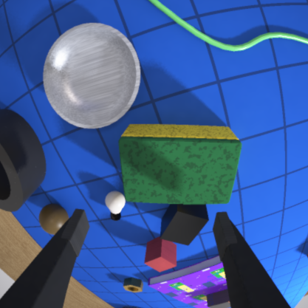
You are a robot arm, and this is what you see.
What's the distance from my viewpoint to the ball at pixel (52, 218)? Looks like 19.3 centimeters.
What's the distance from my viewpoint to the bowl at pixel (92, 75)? Looks like 14.6 centimeters.
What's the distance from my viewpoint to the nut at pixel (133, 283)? Looks like 28.2 centimeters.
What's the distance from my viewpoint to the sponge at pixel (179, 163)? Looks like 13.8 centimeters.
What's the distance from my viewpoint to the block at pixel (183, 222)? Looks like 17.5 centimeters.
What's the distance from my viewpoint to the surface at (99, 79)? Looks like 14.7 centimeters.
